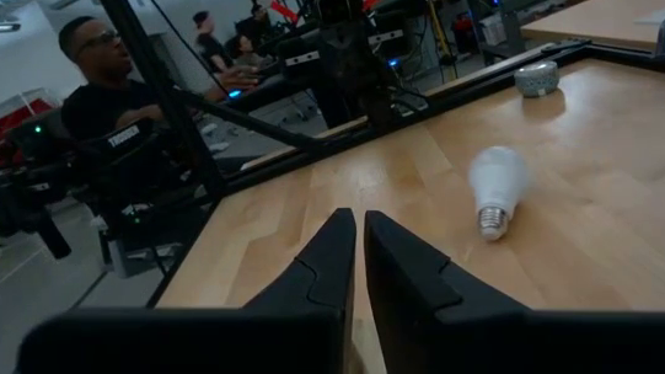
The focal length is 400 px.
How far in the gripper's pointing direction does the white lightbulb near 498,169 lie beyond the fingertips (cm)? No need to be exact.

27 centimetres

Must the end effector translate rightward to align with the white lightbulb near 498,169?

Yes

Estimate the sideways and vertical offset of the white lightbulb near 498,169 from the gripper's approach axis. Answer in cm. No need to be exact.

Right 17 centimetres and down 10 centimetres

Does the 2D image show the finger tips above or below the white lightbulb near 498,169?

Below

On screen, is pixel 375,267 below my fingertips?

Yes

